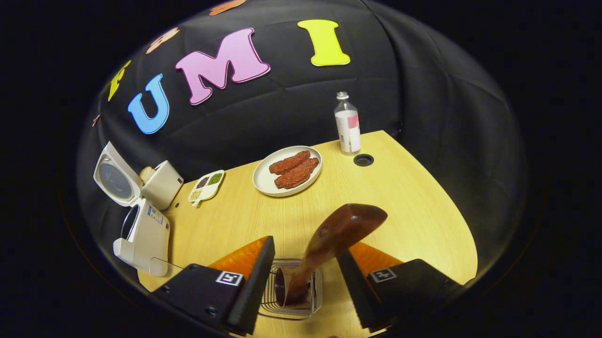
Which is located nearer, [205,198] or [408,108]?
[205,198]

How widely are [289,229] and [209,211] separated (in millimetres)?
272

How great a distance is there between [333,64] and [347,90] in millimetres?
139

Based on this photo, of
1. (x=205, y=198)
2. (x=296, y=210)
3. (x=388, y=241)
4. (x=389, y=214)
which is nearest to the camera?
(x=388, y=241)

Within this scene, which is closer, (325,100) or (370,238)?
(370,238)

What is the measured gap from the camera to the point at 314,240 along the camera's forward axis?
0.283ft

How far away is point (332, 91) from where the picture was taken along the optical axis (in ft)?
1.648

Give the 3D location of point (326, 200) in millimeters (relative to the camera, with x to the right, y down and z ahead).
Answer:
(52, 66, 314)

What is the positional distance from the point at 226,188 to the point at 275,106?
381 mm

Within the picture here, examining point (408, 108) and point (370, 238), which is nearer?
point (370, 238)

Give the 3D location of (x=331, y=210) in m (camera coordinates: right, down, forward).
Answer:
(0.060, 0.085, 0.289)

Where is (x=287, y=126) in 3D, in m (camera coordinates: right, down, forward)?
(-0.059, -0.212, 0.580)

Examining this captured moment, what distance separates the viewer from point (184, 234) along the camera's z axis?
1.069 ft

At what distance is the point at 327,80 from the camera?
18.55 inches

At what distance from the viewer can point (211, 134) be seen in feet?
1.792

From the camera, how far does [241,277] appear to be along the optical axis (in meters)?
0.064

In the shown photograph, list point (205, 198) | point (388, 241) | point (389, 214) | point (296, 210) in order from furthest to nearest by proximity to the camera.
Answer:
1. point (205, 198)
2. point (296, 210)
3. point (389, 214)
4. point (388, 241)

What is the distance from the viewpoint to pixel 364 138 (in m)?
0.458

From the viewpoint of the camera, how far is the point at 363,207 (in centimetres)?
7.2

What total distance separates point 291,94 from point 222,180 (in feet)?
1.448

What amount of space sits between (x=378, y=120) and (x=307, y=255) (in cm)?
71.6

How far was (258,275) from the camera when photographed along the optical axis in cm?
7.5

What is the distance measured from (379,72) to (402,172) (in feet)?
1.711
